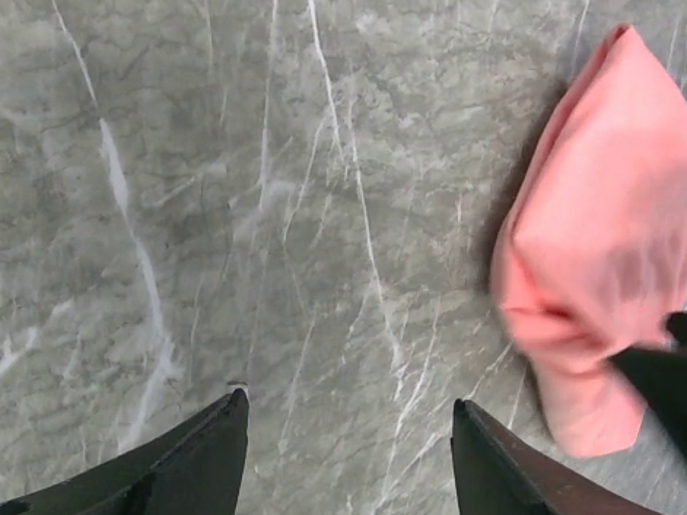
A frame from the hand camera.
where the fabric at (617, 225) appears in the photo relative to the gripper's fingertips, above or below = Above.
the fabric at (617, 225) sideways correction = Right 16cm.
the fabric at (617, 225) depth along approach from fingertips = 20cm.
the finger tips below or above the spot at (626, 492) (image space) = Above.
